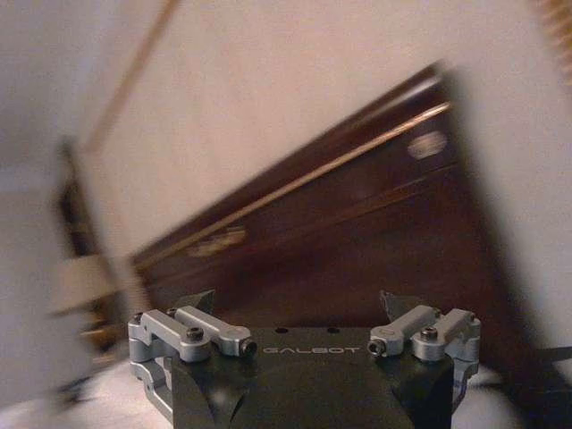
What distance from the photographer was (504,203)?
0.74 m

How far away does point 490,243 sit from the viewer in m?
0.70

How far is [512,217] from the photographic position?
0.73 meters

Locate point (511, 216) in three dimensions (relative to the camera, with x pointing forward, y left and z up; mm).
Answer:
(734, -485, 1)

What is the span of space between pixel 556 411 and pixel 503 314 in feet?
0.65

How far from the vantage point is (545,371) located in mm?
692

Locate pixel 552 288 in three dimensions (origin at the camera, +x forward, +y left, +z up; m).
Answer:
(0.701, -0.547, -0.144)

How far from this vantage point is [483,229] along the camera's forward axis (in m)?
0.70

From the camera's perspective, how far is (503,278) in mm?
704

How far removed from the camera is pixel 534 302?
2.363 feet

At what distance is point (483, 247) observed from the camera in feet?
2.31

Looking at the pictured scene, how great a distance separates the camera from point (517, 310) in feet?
2.28

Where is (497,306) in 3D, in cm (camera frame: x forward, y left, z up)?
(70.2, -43.5, -18.0)
